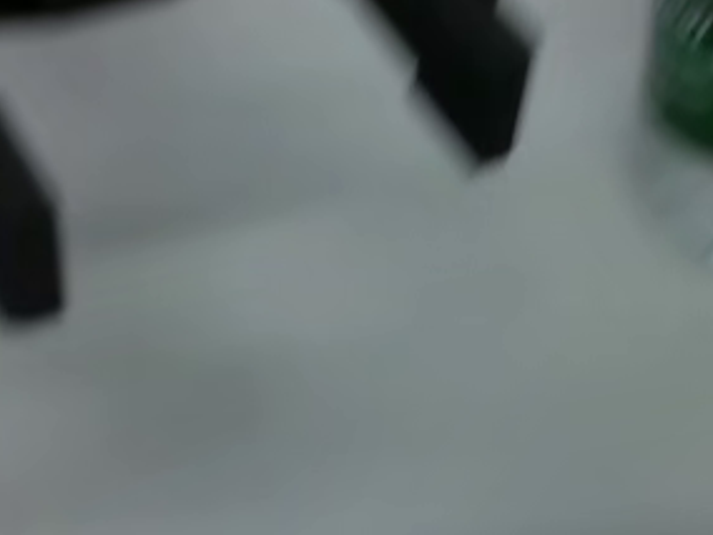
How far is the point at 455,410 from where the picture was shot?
12.33 inches

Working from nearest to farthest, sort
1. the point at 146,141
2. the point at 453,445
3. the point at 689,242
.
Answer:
1. the point at 453,445
2. the point at 689,242
3. the point at 146,141

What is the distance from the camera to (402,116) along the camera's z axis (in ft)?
1.291

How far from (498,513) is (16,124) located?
0.178m

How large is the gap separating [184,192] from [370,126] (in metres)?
0.051

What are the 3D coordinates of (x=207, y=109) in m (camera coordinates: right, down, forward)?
(-0.039, -0.041, 0.399)

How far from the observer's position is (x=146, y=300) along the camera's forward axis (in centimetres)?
34.4

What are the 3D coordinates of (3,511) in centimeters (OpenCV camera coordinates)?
(-6.9, 4.8, 29.9)

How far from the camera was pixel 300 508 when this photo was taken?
11.63 inches

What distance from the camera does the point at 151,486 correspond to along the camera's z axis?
0.302 m

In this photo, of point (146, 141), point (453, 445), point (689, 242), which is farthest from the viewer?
point (146, 141)

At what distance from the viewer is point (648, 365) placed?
1.051 ft

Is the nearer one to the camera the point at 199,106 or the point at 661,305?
the point at 661,305

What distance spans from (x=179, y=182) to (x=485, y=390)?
103 mm

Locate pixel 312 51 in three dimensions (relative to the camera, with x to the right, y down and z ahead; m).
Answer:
(-0.012, -0.059, 0.418)

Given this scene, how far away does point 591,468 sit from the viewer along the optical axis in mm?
299

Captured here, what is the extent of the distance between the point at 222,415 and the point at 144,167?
90 mm

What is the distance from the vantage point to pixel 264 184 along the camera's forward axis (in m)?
0.374

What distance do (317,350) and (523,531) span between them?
66 millimetres

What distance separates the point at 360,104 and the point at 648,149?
88 millimetres

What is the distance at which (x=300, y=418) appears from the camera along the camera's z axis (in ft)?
1.029

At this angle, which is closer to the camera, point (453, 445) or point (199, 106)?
point (453, 445)
